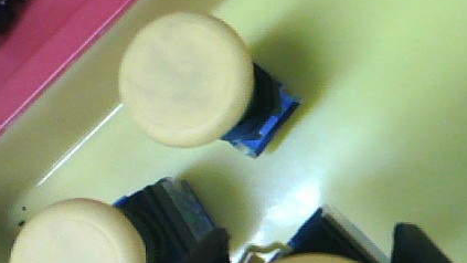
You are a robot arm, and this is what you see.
(1) Is the breadth of the yellow button @ <187, 70> smaller than 7.7 cm?
Solution: Yes.
(2) The yellow button @ <187, 70> is how far from the camera?
Solution: It's 15.3 cm away.
(3) Depth of the yellow tray @ <464, 22> from the viewer?
Solution: That's 21.5 cm.
